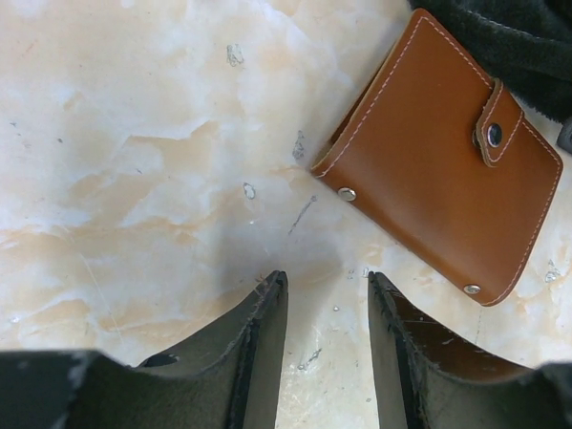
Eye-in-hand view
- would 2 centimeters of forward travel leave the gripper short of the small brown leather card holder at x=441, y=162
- yes
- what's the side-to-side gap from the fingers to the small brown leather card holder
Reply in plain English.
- The left-right offset of the small brown leather card holder with respect to the end effector is 4.6 centimeters right.
